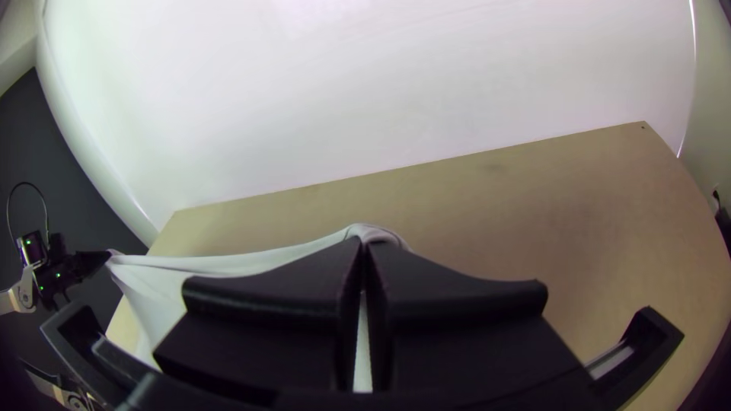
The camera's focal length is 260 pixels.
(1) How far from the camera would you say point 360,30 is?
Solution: Approx. 309 mm.
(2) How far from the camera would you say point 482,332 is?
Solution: Approx. 37 mm.
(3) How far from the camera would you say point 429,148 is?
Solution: Approx. 400 mm.
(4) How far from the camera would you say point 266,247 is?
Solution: Approx. 387 mm.
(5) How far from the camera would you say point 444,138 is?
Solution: Approx. 384 mm.
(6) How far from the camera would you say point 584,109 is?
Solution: Approx. 296 mm.
